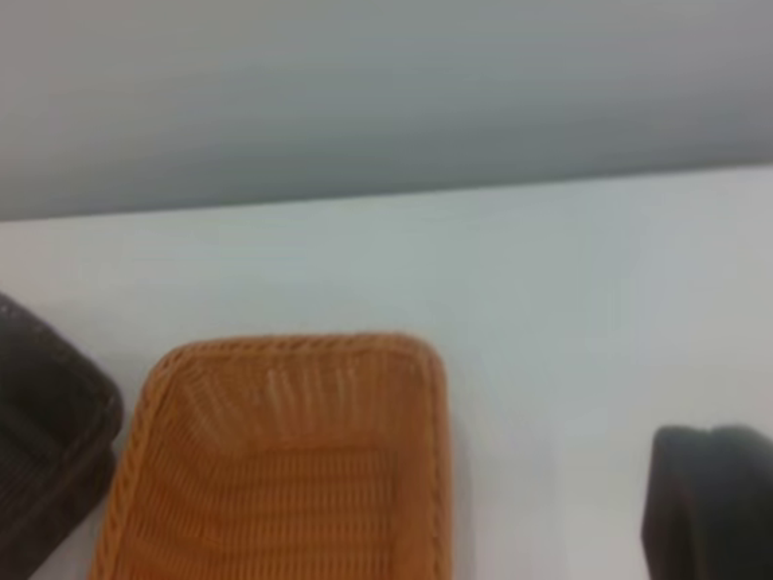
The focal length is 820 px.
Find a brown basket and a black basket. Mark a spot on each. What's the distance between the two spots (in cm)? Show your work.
Brown basket: at (282, 458), depth ≈ 58.3 cm
Black basket: at (41, 411), depth ≈ 60.7 cm
Gap across the image ≈ 18.3 cm
Depth gap = 60.7 − 58.3 = 2.4 cm
Distance = √(gap across the image² + depth gap²) = √(18.3² + 2.4²) = 18.5 cm
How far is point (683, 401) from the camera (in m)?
0.585
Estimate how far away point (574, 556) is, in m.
0.523
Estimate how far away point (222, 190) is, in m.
0.855
